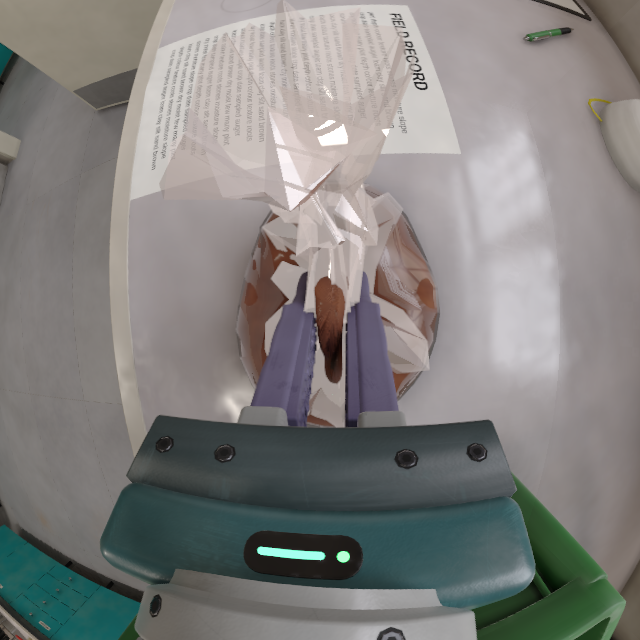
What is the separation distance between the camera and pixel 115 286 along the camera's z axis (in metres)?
0.229

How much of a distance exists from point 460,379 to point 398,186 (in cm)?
15.0

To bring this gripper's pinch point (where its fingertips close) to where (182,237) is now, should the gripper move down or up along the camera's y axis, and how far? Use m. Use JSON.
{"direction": "up", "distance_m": 0.047}

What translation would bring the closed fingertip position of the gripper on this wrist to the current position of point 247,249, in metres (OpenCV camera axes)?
(-0.061, -0.032, 0.051)

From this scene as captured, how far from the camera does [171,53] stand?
8.68 inches

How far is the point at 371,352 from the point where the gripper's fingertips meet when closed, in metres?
0.074

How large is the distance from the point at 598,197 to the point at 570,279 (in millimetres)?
98

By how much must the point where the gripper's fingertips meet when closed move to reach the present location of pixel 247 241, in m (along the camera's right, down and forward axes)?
(-0.062, -0.039, 0.051)

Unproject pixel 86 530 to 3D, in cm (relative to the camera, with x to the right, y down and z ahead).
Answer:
(-153.8, 138.6, 125.1)

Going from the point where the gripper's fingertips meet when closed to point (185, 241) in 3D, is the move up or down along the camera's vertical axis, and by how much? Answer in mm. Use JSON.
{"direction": "up", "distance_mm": 43}

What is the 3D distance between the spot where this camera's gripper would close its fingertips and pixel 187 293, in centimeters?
12.5

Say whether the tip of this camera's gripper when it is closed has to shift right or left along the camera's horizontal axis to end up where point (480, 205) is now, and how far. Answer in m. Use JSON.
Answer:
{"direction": "right", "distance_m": 0.115}

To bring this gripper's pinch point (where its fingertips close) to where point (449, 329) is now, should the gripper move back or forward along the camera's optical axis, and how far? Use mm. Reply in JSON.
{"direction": "forward", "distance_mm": 39}

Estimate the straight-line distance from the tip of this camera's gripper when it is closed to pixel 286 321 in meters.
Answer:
0.056

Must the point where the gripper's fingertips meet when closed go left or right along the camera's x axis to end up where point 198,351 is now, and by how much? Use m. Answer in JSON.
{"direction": "left", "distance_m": 0.102}

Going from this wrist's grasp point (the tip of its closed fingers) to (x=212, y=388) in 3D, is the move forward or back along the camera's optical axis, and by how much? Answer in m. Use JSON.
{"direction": "forward", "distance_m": 0.057}

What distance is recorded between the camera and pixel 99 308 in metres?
1.160

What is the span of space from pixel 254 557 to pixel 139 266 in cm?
25.2

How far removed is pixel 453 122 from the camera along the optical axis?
200mm

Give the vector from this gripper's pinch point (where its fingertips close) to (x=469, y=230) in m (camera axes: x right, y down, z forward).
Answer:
(0.103, -0.047, 0.036)
